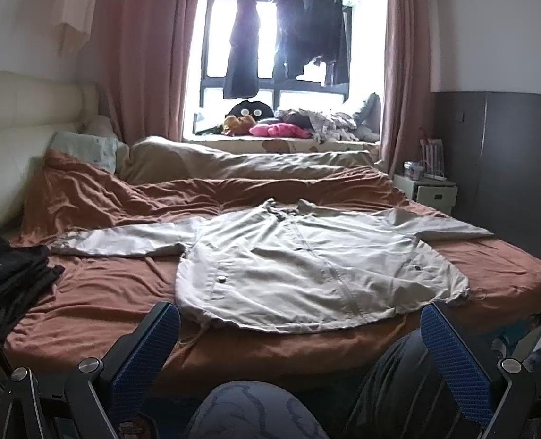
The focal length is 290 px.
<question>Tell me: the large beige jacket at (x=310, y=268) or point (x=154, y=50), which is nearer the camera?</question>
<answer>the large beige jacket at (x=310, y=268)</answer>
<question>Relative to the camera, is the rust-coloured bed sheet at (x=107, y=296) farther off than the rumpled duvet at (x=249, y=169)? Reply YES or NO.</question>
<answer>NO</answer>
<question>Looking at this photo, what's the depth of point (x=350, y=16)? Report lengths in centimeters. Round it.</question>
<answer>approximately 222 centimeters</answer>
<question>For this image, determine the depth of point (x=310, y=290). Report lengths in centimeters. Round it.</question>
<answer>approximately 54 centimeters</answer>
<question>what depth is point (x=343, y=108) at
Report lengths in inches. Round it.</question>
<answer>approximately 96 inches</answer>
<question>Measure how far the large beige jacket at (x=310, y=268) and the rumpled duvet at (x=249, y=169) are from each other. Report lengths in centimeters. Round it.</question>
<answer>approximately 92 centimeters</answer>
